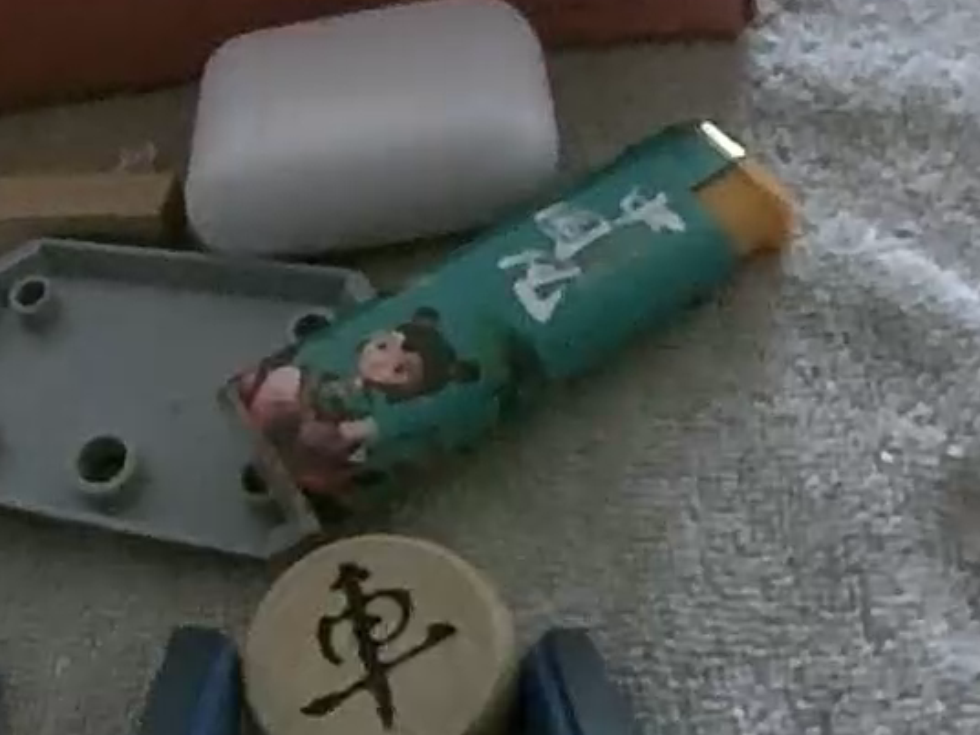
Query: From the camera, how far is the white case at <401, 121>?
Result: Around 15.6 cm.
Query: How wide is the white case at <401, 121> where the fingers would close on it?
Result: Looks like 5.3 cm.
